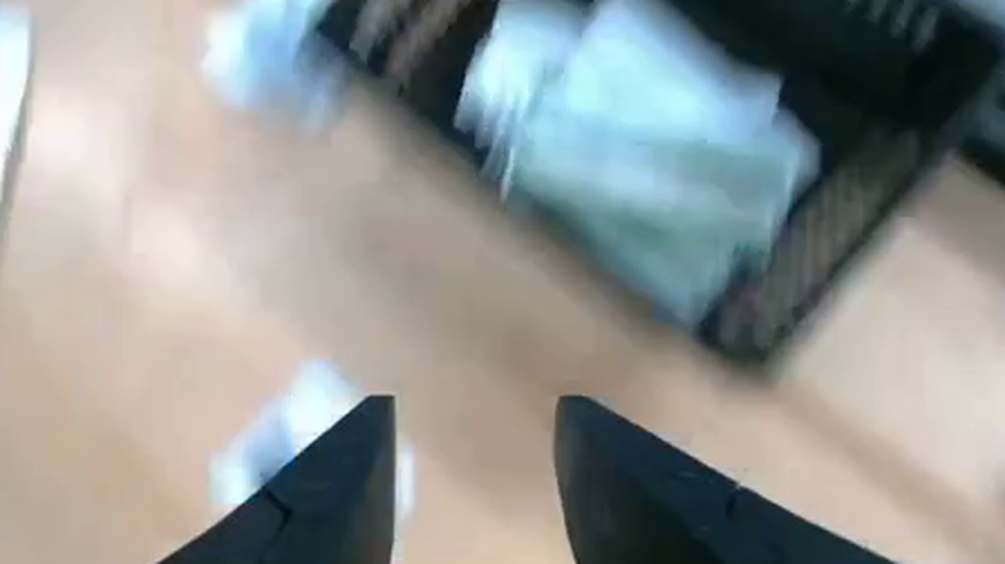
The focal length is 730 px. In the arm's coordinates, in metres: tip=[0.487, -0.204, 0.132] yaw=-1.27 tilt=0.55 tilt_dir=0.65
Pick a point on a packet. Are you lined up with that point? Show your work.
Packet: pixel (287, 433)
Spot straight below the gripper: (531, 415)
Gap right in the picture ≈ -0.079 m
Gap up in the picture ≈ -0.006 m
Picture right, in the arm's axes = (cos(yaw), sin(yaw)) = (cos(-1.27), sin(-1.27)) = (0.296, -0.955)
Picture up, in the arm's axes = (-sin(yaw), cos(yaw)) = (0.955, 0.296)
Move = gap right · picture right + gap up · picture up = -0.079 · (0.296, -0.955) + (-0.006) · (0.955, 0.296) = (-0.029, 0.074) m
New position = tip + move = (0.487, -0.204) + (-0.029, 0.074) = (0.458, -0.130) m
Distance to move = √((-0.029)² + 0.074²) = 0.079 m
Lined up (within 0.02 m)? 0.079 ≥ 0.02, so no
